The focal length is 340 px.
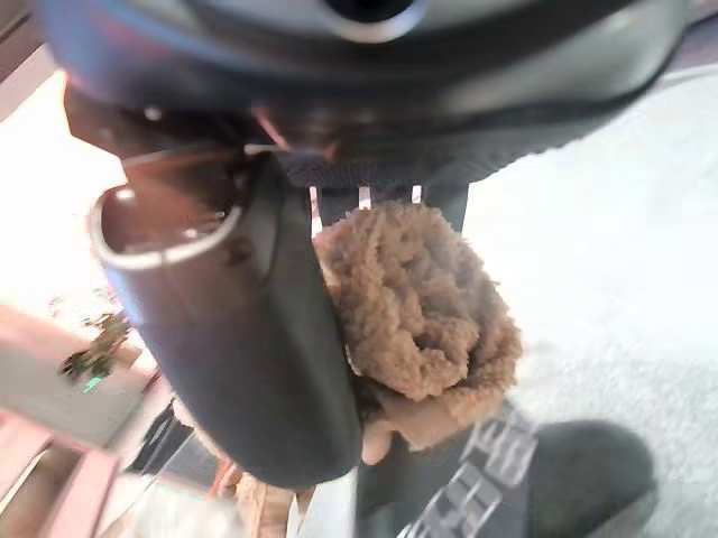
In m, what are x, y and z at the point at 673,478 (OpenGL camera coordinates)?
(0.092, -0.058, -0.096)

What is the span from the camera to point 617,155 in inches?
7.32

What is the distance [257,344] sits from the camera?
65 millimetres

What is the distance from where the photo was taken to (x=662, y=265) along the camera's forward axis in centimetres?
13.5

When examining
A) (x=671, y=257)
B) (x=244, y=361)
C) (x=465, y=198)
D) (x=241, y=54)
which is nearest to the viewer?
(x=241, y=54)

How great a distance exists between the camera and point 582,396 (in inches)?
5.03

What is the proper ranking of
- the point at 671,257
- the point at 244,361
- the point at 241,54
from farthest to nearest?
the point at 671,257, the point at 244,361, the point at 241,54

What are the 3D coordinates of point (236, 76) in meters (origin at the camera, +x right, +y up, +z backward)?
(-0.017, 0.028, -0.048)

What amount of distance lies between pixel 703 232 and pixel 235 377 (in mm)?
177

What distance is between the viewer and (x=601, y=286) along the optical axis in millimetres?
147

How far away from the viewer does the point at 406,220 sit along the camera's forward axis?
0.086 meters

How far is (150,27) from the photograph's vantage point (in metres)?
0.042

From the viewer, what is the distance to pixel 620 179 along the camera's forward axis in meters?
0.174

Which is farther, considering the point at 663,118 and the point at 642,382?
the point at 663,118

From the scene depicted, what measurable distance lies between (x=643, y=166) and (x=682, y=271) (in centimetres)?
7.2

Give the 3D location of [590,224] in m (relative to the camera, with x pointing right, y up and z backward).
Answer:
(0.118, 0.027, -0.171)

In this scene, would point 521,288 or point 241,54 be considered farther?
point 521,288

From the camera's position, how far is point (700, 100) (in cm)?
17.6

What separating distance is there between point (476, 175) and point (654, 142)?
0.166 m

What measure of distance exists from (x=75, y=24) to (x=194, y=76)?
0.58 inches

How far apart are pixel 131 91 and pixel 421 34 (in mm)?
41

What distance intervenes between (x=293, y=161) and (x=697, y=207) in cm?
16.9

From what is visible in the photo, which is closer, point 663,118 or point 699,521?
point 699,521
